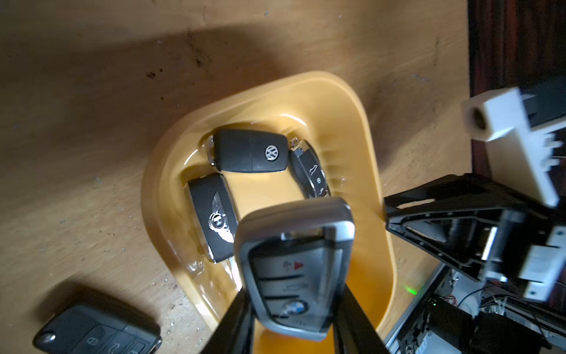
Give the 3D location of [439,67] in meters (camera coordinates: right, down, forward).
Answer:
(0.266, -0.186, 0.352)

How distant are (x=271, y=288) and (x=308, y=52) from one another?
0.209 metres

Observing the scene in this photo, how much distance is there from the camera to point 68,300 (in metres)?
0.129

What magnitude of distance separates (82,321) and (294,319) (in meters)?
0.137

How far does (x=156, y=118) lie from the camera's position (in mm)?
144

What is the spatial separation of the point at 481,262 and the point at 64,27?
320 mm

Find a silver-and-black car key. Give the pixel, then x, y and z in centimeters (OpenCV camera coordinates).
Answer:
[294, 263], at (0.1, 2.8, 7.0)

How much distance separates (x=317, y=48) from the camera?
8.27 inches

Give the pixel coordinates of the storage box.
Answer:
[306, 88]

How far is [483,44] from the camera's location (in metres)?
0.390

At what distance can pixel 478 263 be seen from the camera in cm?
15.9

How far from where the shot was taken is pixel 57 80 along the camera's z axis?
11.7 centimetres

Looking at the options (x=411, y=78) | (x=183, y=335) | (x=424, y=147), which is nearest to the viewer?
(x=183, y=335)

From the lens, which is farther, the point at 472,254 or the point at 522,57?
the point at 522,57

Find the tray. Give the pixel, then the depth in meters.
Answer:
[265,192], 0.191 meters

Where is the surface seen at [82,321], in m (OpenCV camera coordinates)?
(-0.128, 0.082, 0.122)

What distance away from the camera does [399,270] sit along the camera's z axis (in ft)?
1.161

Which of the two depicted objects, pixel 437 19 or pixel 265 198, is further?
pixel 437 19

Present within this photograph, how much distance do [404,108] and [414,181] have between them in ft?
0.397

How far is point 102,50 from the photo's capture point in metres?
0.125
